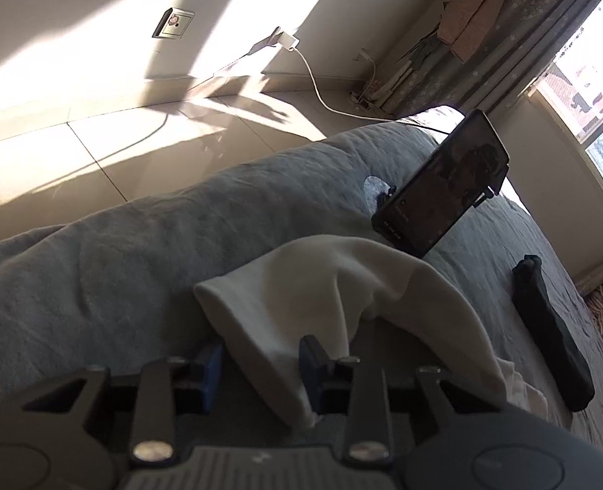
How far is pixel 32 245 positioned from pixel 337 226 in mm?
215

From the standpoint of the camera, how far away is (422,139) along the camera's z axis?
0.680 m

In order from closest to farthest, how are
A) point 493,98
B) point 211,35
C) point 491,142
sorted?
point 491,142, point 211,35, point 493,98

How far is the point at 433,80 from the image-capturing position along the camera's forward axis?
83.53 inches

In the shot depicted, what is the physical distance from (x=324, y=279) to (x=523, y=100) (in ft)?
8.189

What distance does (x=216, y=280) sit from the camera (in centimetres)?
16.2

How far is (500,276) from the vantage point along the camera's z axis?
21.68 inches

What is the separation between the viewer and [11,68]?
0.500 meters

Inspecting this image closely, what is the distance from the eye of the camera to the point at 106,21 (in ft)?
2.008

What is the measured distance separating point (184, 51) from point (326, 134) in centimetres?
79.3

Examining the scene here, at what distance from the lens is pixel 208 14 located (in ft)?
2.764

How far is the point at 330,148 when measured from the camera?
15.61 inches

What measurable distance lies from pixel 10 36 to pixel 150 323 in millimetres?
704

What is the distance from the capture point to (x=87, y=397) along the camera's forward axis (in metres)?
0.070

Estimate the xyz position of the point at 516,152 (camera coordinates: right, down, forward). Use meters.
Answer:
(1.457, -0.619, 2.120)

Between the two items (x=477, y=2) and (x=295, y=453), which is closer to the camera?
(x=295, y=453)

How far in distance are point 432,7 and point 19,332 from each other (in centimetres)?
266.5

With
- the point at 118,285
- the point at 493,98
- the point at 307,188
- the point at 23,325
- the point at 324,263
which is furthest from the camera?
the point at 493,98

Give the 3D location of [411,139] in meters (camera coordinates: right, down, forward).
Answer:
(0.197, -0.187, 0.618)

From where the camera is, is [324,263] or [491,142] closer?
[324,263]

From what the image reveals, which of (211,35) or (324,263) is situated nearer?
(324,263)

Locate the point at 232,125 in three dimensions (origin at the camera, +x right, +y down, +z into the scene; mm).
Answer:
(-225, -404, 1185)

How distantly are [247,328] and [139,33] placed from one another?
871mm
